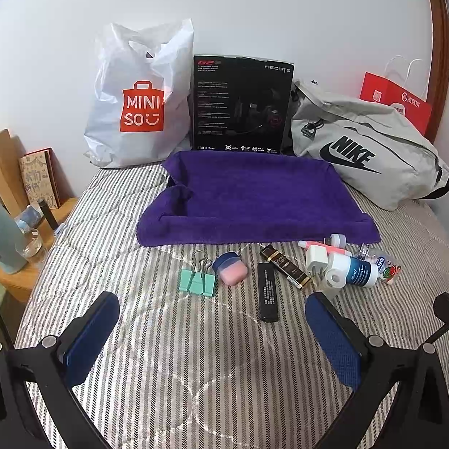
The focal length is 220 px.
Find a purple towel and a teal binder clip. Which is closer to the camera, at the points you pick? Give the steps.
Purple towel: at (219, 198), depth ≈ 37.8 cm
Teal binder clip: at (195, 283), depth ≈ 25.8 cm
Comparison: 25.8 < 37.8
Answer: teal binder clip
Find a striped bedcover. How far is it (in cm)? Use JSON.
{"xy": [191, 371], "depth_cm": 19.1}
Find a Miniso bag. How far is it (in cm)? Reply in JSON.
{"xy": [139, 119], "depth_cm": 36.8}
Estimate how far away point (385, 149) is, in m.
0.329
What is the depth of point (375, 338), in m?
0.062
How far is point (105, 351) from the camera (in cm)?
19.8
